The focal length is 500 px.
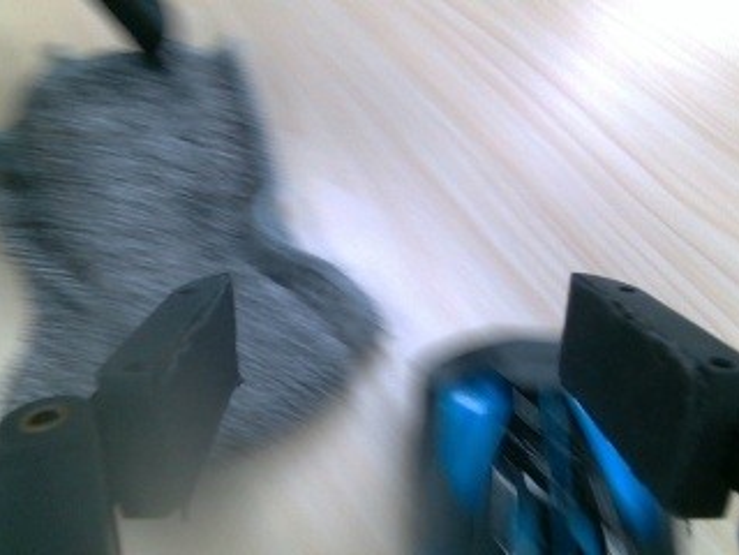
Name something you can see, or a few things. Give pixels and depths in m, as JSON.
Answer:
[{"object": "blurred black-and-blue toy car", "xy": [513, 475], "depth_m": 0.123}]

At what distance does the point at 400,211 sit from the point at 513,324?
62 mm

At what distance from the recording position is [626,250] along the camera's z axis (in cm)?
18.8

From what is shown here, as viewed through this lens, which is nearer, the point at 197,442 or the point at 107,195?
the point at 197,442

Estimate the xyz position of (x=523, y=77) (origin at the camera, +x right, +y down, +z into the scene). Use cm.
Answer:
(7.2, -9.3, 23.6)

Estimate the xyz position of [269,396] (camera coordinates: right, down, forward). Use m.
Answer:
(-0.031, 0.036, 0.152)

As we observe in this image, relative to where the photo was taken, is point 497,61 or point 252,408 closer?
point 252,408

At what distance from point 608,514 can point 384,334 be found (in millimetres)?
84

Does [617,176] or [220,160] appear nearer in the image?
[220,160]

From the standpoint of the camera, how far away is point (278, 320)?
15.6 cm

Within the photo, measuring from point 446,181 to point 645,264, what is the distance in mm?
80

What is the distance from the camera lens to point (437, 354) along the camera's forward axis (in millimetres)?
170

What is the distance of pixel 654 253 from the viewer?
0.616ft

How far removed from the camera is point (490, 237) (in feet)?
0.632

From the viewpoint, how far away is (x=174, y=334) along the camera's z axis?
0.074m

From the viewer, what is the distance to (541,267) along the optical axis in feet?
0.609

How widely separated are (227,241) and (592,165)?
14.9 centimetres

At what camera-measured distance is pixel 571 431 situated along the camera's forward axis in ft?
0.409
